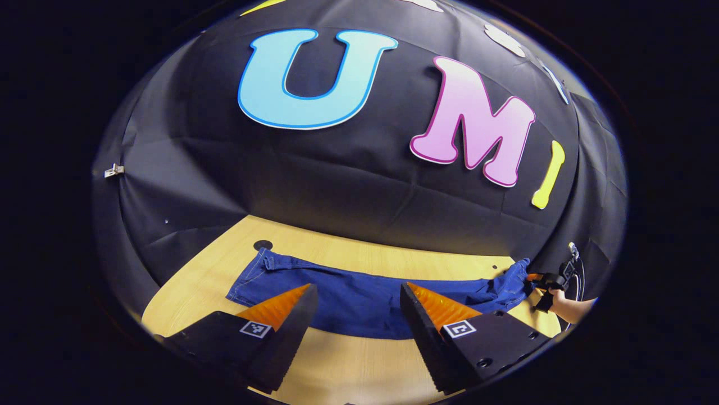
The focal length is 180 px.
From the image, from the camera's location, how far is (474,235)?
503 millimetres

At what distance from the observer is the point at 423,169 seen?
0.374 m

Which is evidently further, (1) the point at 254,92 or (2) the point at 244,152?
(2) the point at 244,152

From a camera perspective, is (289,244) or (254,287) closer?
(254,287)

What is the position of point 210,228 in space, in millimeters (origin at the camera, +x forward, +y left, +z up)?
(492, 539, -97)

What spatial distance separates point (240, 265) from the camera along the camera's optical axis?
36.7cm

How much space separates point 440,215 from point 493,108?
34.8 cm

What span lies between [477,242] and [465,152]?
387 mm

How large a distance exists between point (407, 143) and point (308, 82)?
0.248 m

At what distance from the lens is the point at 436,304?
100 millimetres

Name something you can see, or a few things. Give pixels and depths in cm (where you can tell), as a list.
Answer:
- bunched waist (514, 281)
- cuffs (255, 273): 35.3 cm
- wooden table (342, 360)

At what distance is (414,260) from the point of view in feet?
1.739

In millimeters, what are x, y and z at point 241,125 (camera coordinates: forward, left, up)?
(323, 279, 215)

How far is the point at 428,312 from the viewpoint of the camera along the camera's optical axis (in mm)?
91

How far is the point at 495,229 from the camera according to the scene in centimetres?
48.0

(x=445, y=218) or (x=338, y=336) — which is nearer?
(x=338, y=336)

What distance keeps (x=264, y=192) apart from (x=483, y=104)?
0.610 m

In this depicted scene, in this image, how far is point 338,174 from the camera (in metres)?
0.400
